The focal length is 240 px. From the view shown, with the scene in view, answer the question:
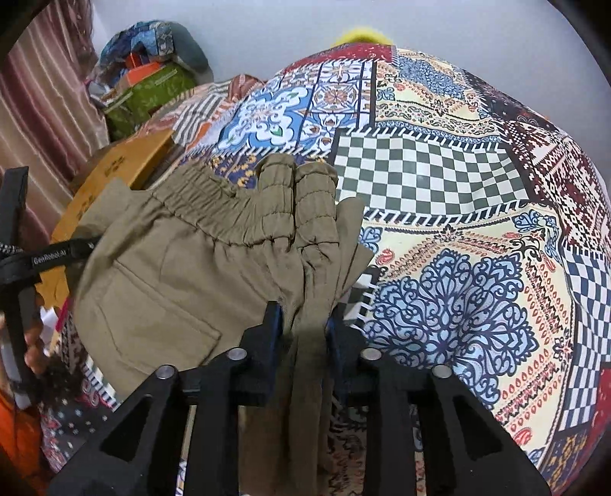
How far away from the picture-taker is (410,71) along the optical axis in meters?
0.256

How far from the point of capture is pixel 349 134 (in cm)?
24.8

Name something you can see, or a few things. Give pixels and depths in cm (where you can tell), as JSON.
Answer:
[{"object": "striped curtain", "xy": [38, 95]}, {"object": "elastic waistband", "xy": [244, 214], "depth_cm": 14.7}, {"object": "patchwork bedspread", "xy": [458, 191], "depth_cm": 19.2}]

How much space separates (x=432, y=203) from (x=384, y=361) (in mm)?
183

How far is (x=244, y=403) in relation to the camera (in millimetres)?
64

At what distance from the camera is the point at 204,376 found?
6.4 cm

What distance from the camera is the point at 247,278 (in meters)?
0.127

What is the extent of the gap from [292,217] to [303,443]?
12.0 centimetres

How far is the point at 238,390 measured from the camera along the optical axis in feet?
0.209

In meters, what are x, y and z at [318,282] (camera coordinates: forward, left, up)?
(0.116, -0.010, -0.015)

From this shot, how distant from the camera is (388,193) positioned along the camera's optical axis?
0.705 ft

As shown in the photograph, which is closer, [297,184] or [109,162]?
[297,184]

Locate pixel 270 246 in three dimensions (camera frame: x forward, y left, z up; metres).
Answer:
(0.128, 0.015, 0.004)

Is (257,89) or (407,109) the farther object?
(257,89)

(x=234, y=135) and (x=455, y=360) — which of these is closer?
(x=455, y=360)

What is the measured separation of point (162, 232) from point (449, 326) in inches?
7.12

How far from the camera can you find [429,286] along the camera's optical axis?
137 mm

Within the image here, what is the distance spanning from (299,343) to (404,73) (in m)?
0.385
